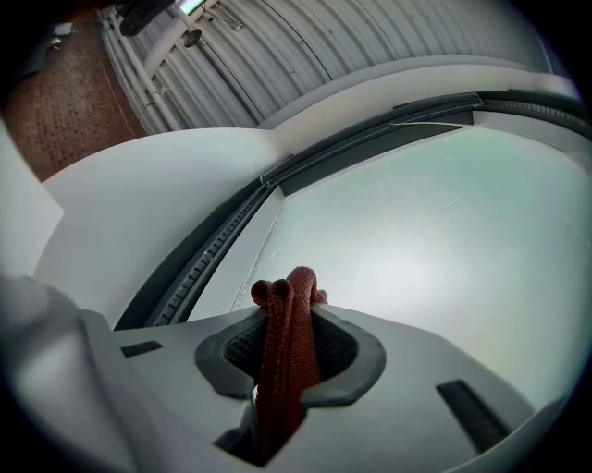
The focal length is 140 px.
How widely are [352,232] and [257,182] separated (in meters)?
0.373

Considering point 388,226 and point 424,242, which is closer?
point 424,242

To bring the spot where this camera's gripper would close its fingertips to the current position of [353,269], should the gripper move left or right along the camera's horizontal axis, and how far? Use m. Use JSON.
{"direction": "right", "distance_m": 0.070}

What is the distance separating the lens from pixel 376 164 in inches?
12.16

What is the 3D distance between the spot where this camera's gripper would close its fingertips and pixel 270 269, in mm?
120

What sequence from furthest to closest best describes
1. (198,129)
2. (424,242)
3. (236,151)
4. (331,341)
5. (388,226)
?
(236,151) > (198,129) > (388,226) > (424,242) > (331,341)

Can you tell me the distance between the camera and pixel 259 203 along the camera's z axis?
0.350 meters

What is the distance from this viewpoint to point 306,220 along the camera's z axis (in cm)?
28.4

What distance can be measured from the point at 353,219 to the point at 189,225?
318 mm

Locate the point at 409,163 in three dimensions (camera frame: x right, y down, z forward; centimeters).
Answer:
(24.9, -15.4, 23.4)

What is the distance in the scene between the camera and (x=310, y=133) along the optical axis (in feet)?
3.091

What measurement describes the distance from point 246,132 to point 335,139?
1.606ft

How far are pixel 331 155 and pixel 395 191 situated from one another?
0.241 meters

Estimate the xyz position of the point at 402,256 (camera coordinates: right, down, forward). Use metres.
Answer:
(0.107, 0.023, 0.118)

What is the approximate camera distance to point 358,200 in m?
0.233

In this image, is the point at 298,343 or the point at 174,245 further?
the point at 174,245

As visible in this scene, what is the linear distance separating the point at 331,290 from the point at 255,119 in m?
1.631

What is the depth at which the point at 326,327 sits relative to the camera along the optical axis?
7.3cm

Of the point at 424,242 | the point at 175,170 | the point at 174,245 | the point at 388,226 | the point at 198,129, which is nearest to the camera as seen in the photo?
the point at 424,242

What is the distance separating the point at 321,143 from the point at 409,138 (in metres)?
0.269

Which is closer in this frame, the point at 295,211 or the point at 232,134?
the point at 295,211

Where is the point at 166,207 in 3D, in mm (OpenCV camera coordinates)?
(-257, -52, 216)

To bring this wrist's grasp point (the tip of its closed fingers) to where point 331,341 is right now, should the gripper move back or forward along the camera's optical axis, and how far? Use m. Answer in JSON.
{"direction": "back", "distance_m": 0.039}

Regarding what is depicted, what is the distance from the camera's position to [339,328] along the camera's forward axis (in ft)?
0.210

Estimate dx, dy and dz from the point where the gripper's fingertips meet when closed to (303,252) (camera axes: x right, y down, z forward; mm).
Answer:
(20, -24, 104)

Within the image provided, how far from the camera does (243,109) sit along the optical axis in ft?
3.559

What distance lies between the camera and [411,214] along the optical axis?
0.146 meters
